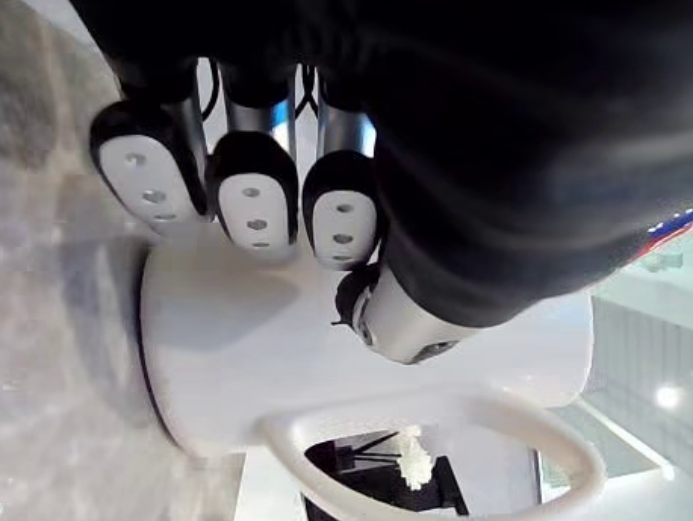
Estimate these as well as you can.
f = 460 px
Prompt: How far does the camera sit from the spot at pixel x=61, y=206? (Unit: centimeters)
Response: 9.2 cm

Prompt: I want to know how far the spot at pixel x=279, y=447 is from the camera. (Unit: centimeters)
Response: 12.8 cm

Prompt: Is the spot at pixel x=323, y=112 located more distant from the camera compared to the spot at pixel x=85, y=2? Answer yes or no.
Response: Yes

Prompt: Is the separation between the spot at pixel x=368, y=261 and the camera under 5 cm? Answer yes or no.
Response: No

Prompt: What depth would a depth sensor at the camera report for the spot at pixel x=330, y=403? (Unit: centimeters)
Response: 13.2 cm

